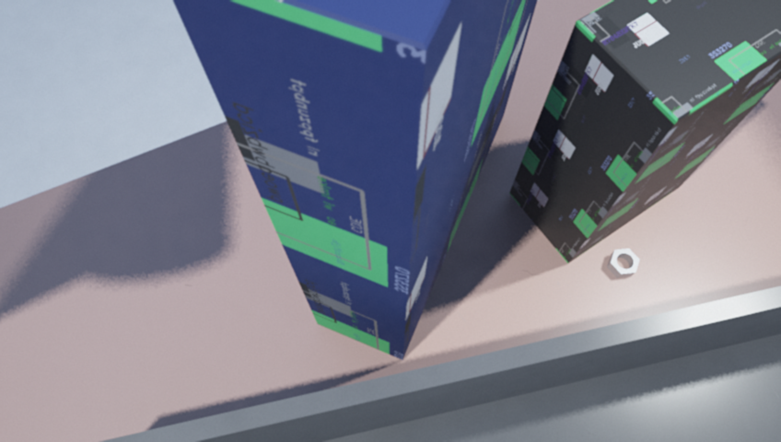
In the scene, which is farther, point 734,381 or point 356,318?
point 734,381

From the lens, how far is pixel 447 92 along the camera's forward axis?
6.09 inches

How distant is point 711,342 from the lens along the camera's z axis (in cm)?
33.3

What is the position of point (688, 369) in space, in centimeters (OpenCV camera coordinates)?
(17.7, 8.9, 37.1)

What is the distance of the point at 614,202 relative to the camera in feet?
1.035

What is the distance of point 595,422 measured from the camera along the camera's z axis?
0.359 m

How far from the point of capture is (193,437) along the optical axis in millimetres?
245

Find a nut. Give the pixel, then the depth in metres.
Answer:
(626, 256), 0.398 metres

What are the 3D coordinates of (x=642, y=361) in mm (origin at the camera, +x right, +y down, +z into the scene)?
(140, 78, 345)

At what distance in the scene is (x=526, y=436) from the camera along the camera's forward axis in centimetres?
35.6

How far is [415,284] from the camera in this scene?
0.882ft

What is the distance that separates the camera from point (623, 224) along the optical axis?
40.5cm

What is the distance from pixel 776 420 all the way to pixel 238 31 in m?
0.375

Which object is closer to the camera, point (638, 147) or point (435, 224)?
point (435, 224)

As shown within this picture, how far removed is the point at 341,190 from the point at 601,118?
15.7cm

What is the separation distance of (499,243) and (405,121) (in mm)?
281

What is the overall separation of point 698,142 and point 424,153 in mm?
222

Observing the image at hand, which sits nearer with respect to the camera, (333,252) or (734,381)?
(333,252)
